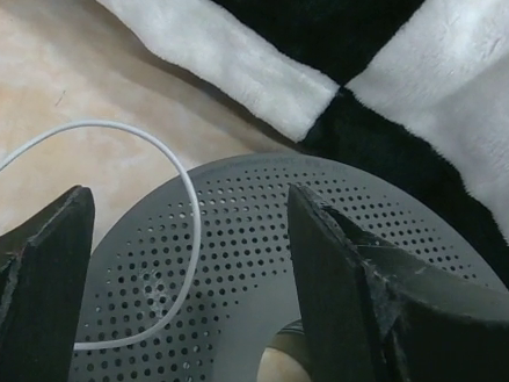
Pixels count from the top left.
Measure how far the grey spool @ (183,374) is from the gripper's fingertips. About 6.5 cm.
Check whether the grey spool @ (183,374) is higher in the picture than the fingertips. No.
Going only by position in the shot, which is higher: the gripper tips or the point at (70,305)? The gripper tips.
